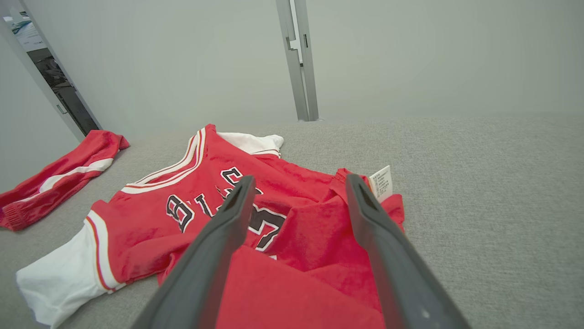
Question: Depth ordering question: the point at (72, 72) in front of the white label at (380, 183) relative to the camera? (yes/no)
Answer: No

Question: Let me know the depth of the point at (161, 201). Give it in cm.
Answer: 27.8

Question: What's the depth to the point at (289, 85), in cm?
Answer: 74.0

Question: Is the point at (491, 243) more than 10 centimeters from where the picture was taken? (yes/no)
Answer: Yes

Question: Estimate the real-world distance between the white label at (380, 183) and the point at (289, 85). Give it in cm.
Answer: 61.2

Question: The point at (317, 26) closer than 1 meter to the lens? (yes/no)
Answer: Yes

